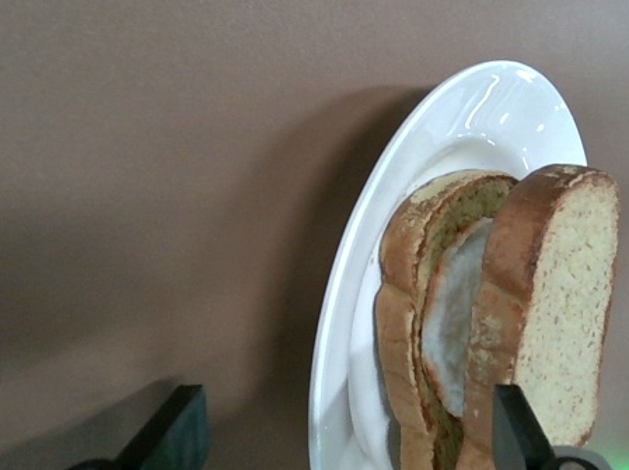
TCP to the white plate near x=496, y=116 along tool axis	0.081 m
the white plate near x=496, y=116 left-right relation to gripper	Right
